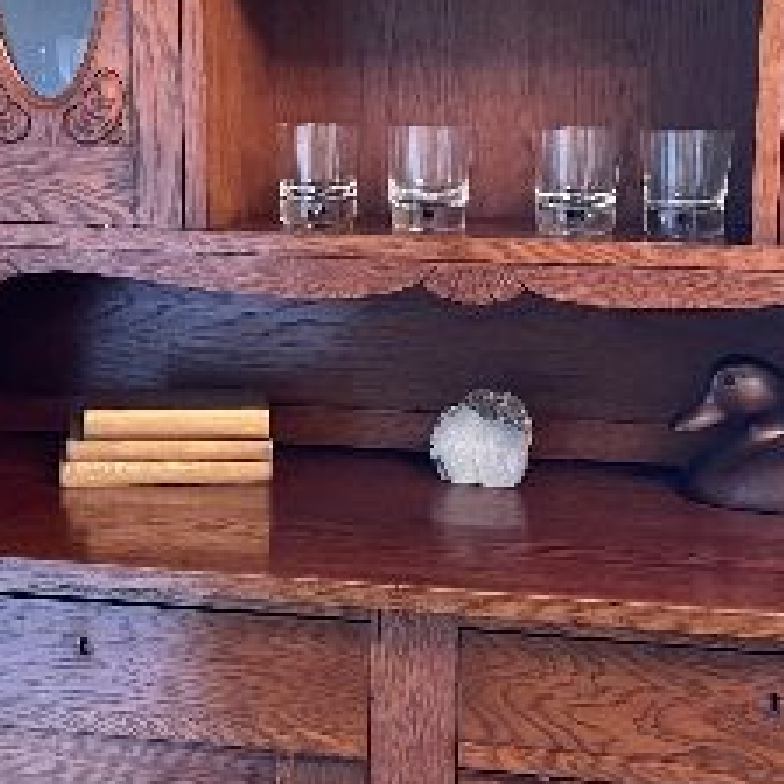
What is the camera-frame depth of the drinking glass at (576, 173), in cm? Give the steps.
Edges: (576, 123), (576, 238)
Real size across the line of sight ≈ 11.2 cm
Size in the image = 238 - 123 = 115 px
Focal length ≈ 1890 px
Distance = focal length · real size / size in the image = 1890 · 11.2 / 115 = 184.1 cm
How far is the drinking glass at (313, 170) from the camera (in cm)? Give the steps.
Edges: (318, 121), (318, 230)
Real size across the line of sight ≈ 10.9 cm
Size in the image = 230 - 121 = 109 px
Distance = focal length · real size / size in the image = 1890 · 10.9 / 109 = 189.0 cm
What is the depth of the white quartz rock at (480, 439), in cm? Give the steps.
Edges: (429, 439), (533, 439)
Real size across the line of sight ≈ 10.7 cm
Size in the image = 533 - 429 = 104 px
Distance = focal length · real size / size in the image = 1890 · 10.7 / 104 = 194.5 cm
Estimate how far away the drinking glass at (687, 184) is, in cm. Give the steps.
Edges: (687, 128), (687, 240)
Real size across the line of sight ≈ 11.0 cm
Size in the image = 240 - 128 = 112 px
Distance = focal length · real size / size in the image = 1890 · 11.0 / 112 = 185.6 cm
